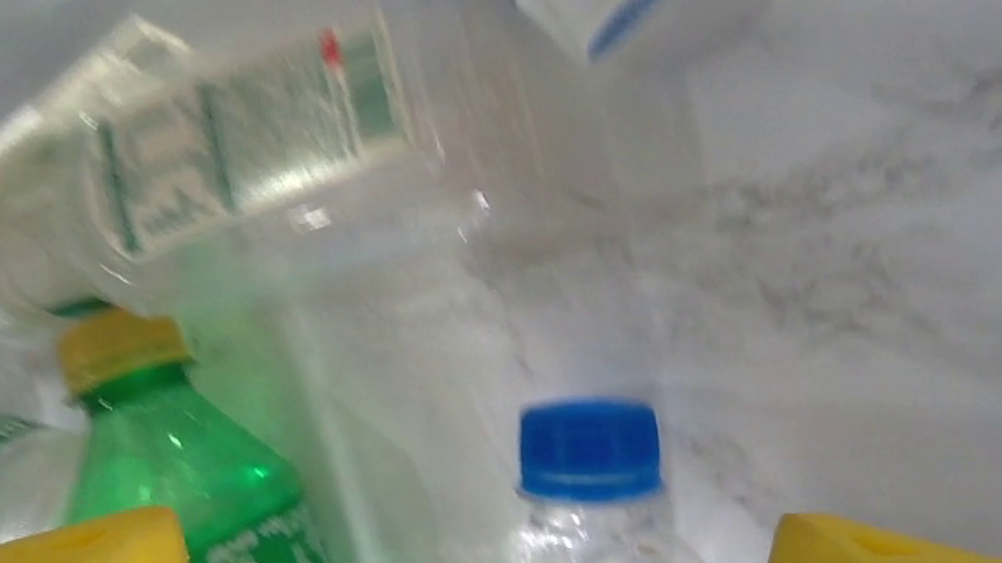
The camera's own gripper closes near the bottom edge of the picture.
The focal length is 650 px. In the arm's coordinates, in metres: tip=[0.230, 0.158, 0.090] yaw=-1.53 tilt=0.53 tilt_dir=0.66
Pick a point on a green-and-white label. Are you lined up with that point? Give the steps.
Green-and-white label: pixel (262, 140)
Going straight down, the gripper lands at: (547, 468)
Gap right in the image ≈ -0.048 m
Gap up in the image ≈ 0.065 m
Image right, in the arm's axes = (cos(yaw), sin(yaw)) = (cos(-1.53), sin(-1.53)) = (0.041, -0.999)
Image up, in the arm's axes = (-sin(yaw), cos(yaw)) = (0.999, 0.041)
Move = gap right * image right + gap up * image up = -0.048 * (0.041, -0.999) + 0.065 * (0.999, 0.041) = (0.063, 0.051) m
New position = tip + move = (0.230, 0.158) + (0.063, 0.051) = (0.293, 0.209) m
Length of the move = sqrt(0.063^2 + 0.051^2) = 0.081 m
Lined up (within 0.02 m)? 0.081 >= 0.02, so no
